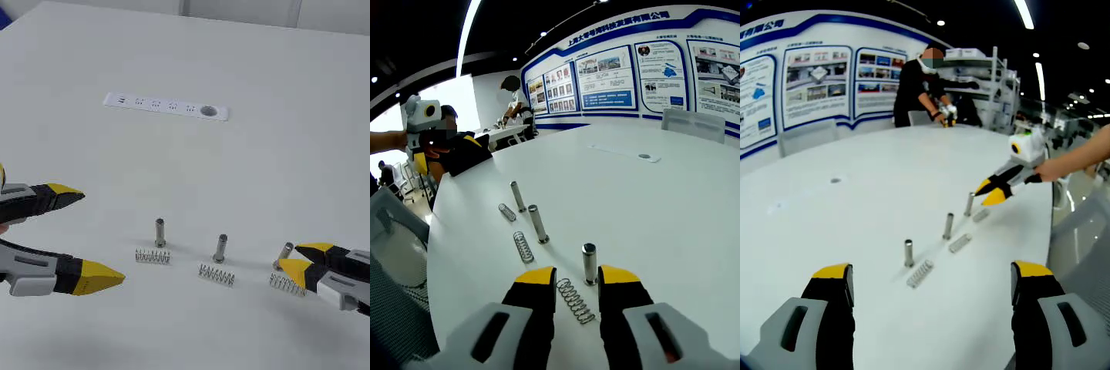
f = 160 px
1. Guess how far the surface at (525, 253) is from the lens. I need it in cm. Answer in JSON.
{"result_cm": 19.6}
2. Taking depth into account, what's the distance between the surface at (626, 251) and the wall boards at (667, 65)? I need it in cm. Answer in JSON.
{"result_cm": 228.0}
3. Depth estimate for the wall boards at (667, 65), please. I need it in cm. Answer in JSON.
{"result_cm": 123.3}
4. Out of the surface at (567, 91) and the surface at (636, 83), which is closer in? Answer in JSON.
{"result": "surface at (636, 83)"}
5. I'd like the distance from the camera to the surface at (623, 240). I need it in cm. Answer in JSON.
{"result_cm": 18.8}
